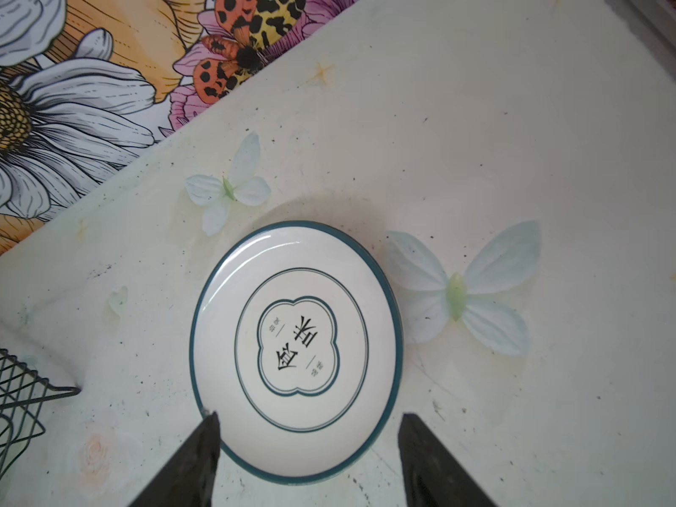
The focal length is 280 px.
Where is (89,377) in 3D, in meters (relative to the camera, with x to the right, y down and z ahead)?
(-0.297, 0.138, 0.302)

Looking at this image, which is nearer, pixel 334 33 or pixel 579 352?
pixel 579 352

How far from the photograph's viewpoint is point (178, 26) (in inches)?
10.82

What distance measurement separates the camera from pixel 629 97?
215 millimetres

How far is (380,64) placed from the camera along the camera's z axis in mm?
279

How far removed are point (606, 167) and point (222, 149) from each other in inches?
13.04

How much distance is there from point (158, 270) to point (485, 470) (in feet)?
1.125

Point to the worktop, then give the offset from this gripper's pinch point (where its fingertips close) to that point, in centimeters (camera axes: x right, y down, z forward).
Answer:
(526, 154), offset (14.5, -12.1, 13.3)

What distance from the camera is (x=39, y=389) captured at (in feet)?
1.061

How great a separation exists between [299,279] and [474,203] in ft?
0.473

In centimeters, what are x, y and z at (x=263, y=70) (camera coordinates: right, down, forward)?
(-8.7, -19.2, 32.4)

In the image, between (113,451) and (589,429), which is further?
(113,451)

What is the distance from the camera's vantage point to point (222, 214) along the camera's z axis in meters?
0.296

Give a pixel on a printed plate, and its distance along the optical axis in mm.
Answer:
(296,347), 222 mm

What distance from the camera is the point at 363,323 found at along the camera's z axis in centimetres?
20.9

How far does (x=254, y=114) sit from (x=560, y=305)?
316mm

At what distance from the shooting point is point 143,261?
0.317m

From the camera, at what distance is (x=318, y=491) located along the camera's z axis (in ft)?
0.689

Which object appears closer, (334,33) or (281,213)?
(281,213)
